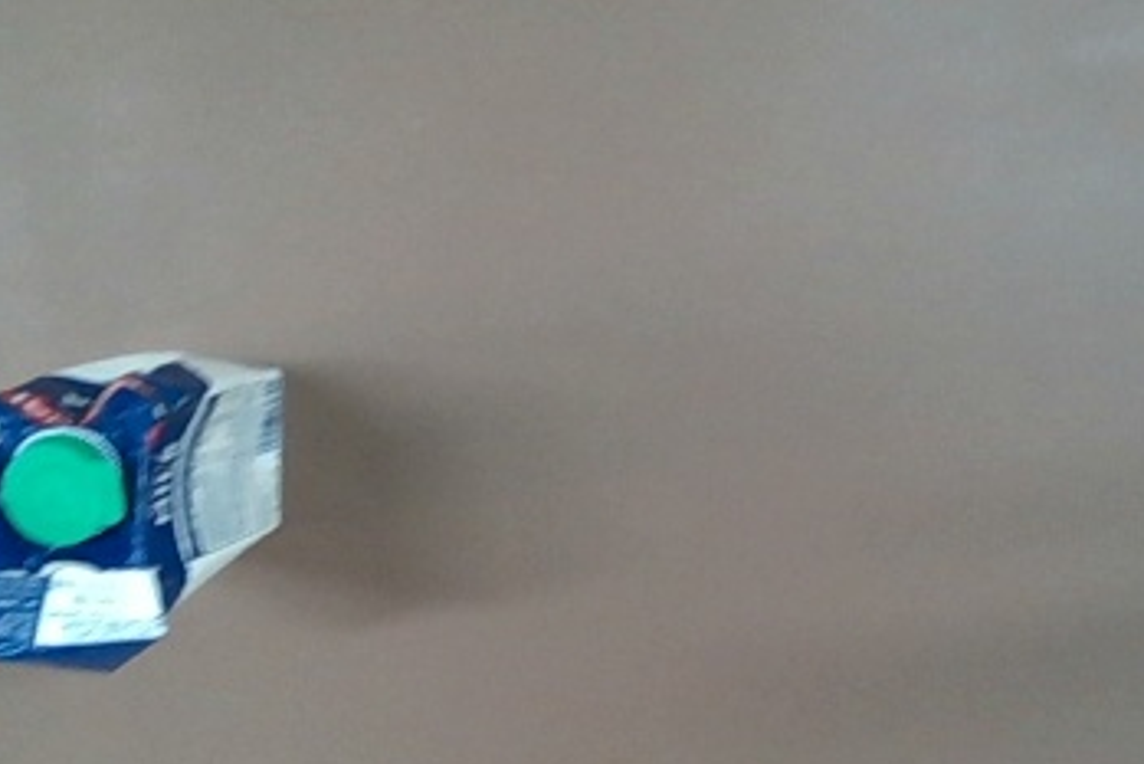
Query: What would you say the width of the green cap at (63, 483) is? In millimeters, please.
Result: I'd estimate 36 mm.
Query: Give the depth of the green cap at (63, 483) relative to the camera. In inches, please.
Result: It's roughly 14.3 in from the lens.
